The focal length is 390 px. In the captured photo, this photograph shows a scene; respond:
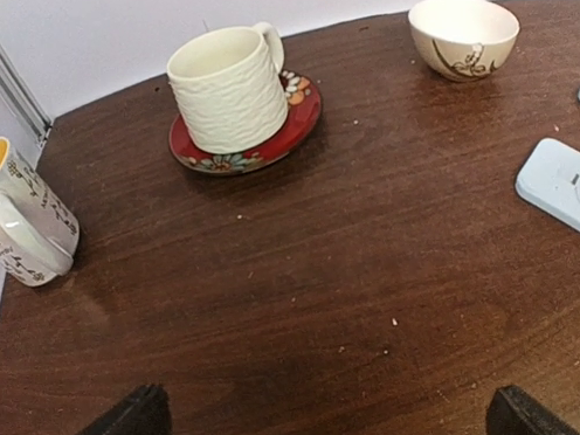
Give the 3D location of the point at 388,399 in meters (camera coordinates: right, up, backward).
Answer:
(0.058, -0.112, -0.218)

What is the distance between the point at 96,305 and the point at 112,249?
0.184ft

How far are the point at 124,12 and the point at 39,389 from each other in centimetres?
46.3

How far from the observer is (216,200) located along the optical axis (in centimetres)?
34.4

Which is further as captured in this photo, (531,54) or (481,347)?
(531,54)

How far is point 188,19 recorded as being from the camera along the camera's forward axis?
1.605ft

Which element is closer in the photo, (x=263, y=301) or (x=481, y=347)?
(x=481, y=347)

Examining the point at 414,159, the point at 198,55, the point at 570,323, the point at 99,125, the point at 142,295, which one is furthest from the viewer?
the point at 99,125

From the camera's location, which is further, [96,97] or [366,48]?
[96,97]

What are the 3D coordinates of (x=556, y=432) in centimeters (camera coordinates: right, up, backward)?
(5.4, -4.6, -6.0)

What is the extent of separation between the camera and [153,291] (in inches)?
11.84

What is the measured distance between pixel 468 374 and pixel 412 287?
0.236ft

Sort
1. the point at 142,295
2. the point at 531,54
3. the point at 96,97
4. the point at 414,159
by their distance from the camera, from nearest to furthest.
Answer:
1. the point at 142,295
2. the point at 414,159
3. the point at 531,54
4. the point at 96,97

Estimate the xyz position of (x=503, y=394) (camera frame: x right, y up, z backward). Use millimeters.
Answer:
(54, -46, -84)

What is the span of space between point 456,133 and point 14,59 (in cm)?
60.4

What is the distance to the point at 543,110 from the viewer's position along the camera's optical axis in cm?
33.0

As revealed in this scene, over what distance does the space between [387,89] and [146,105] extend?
0.976 feet

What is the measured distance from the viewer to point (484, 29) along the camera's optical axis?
36.4 centimetres

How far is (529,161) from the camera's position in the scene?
0.933 feet

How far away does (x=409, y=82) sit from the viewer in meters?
0.39

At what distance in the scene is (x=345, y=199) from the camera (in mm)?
315

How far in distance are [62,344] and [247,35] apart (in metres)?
0.32

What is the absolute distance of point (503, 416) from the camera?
0.08m
